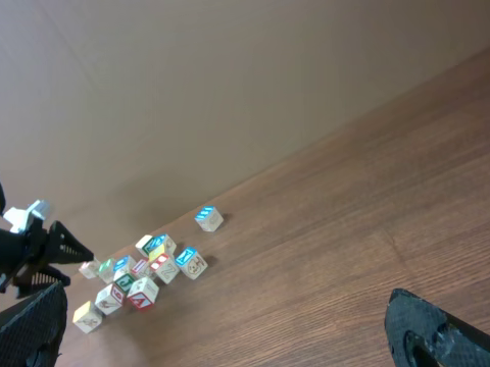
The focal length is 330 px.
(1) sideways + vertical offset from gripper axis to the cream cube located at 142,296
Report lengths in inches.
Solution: 4.7 to the left / 10.5 down
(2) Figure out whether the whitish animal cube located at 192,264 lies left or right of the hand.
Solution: left
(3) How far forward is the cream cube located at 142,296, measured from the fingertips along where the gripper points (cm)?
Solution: 28.5
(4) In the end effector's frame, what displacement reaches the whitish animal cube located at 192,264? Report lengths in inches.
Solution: 1.9 to the left / 8.8 down / 11.8 forward
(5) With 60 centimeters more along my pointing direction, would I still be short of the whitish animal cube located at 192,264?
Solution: no
